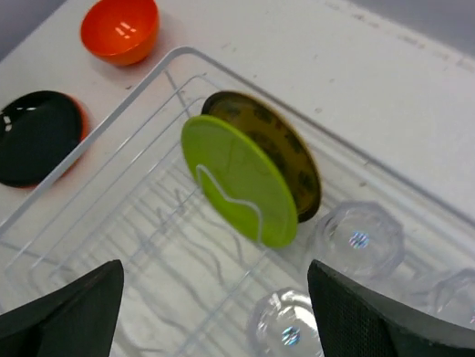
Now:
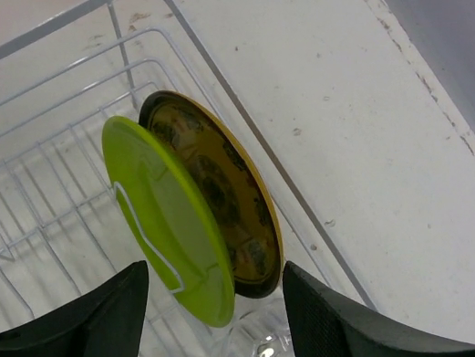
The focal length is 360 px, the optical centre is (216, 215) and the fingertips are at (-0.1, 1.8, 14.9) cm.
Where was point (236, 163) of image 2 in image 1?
[265, 120]
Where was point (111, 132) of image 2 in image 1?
[185, 133]
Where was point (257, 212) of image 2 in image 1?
[291, 145]
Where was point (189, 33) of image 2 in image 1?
[219, 70]
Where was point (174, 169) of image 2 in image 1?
[236, 131]
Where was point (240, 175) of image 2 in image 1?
[271, 127]
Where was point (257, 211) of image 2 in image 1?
[290, 144]
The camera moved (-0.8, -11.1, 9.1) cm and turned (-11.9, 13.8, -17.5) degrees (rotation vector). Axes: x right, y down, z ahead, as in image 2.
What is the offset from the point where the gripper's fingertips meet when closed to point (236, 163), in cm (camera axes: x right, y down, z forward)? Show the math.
In image 1: (265, 120)
Lens distortion: small
Without the rotation = (265, 120) rotated by (11.9, -13.8, 17.5) degrees = (219, 44)
Disparity in y = 44 − 163 = -119 px
Pixels from centre = 44 − 215 = -171 px
Depth = (focal length × move down − pixels from centre × move ahead) / disparity = (360 × (-11.1) − (-171) × 9.1) / (-119) = (-3996 − (-1556.1)) / (-119) = -2439.9 / (-119) = 20.5 cm
Right of the camera = (x − centre x) × depth / focal length = (236 − 216) × 20.5 / 360 = 1.1 cm
Down from the camera = (y − centre y) × depth / focal length = (163 − 215) × 20.5 / 360 = -3.0 cm
Offset = (right, down, depth) − fingertips = (1.1, -3.0, 20.5) − (-0.1, 1.8, 14.9) = (1.2, -4.8, 5.6) cm
Between the fingers? no
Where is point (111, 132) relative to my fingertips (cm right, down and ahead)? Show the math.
In image 1: (185, 133)
Lens distortion: small
Without the rotation = (185, 133) rotated by (11.9, -13.8, 17.5) degrees = (132, 24)
Disparity in y = 24 − 132 = -108 px
Pixels from centre = 24 − 215 = -191 px
Depth = (focal length × move down − pixels from centre × move ahead) / disparity = (360 × (-11.1) − (-191) × 9.1) / (-108) = (-3996 − (-1738.1)) / (-108) = -2257.9 / (-108) = 20.9 cm
Right of the camera = (x − centre x) × depth / focal length = (111 − 216) × 20.9 / 360 = -6.1 cm
Down from the camera = (y − centre y) × depth / focal length = (132 − 215) × 20.9 / 360 = -4.8 cm
Offset = (right, down, depth) − fingertips = (-6.1, -4.8, 20.9) − (-0.1, 1.8, 14.9) = (-6.0, -6.6, 6.0) cm
Between the fingers? no
